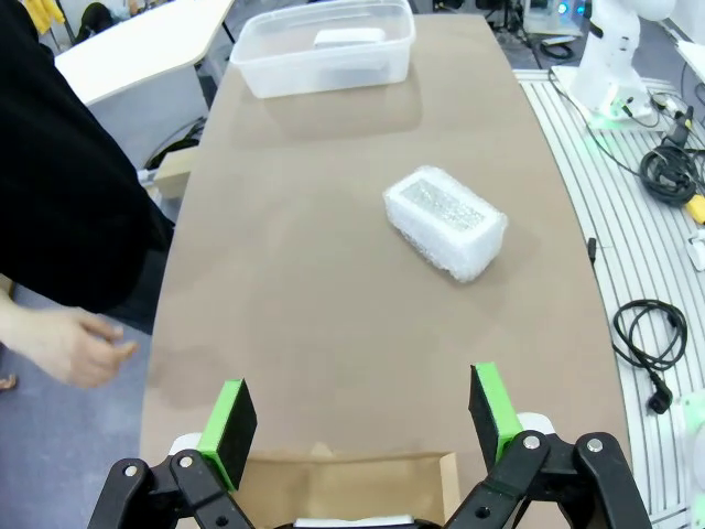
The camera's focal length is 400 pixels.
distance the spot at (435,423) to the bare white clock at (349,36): 66 cm.
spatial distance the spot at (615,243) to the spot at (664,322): 17 cm.
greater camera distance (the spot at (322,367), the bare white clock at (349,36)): The bare white clock at (349,36).
